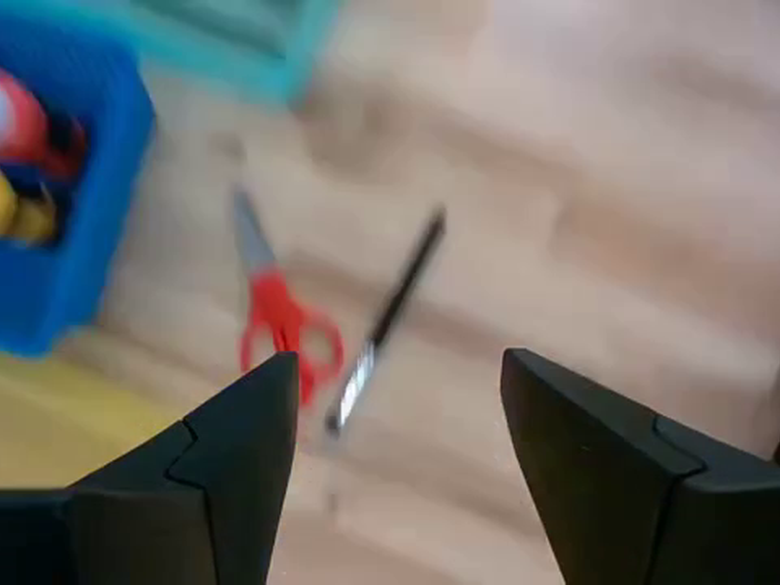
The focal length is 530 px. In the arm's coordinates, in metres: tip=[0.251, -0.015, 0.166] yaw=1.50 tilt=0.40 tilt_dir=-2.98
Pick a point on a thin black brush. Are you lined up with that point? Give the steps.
Thin black brush: at (389, 317)
Going straight down, the gripper lands at: (413, 334)
Gap right in the image: about -0.013 m
Gap up in the image: about 0.009 m
Image right, in the arm's axes = (cos(yaw), sin(yaw)) = (cos(1.50), sin(1.50)) = (0.071, 0.997)
Image up, in the arm's axes = (-sin(yaw), cos(yaw)) = (-0.997, 0.071)
Move = gap right * image right + gap up * image up = -0.013 * (0.071, 0.997) + 0.009 * (-0.997, 0.071) = (-0.010, -0.012) m
New position = tip + move = (0.251, -0.015) + (-0.010, -0.012) = (0.241, -0.027) m
Distance to move = sqrt((-0.010)^2 + (-0.012)^2) = 0.016 m
Lined up (within 0.02 m)? 0.016 < 0.02, so yes
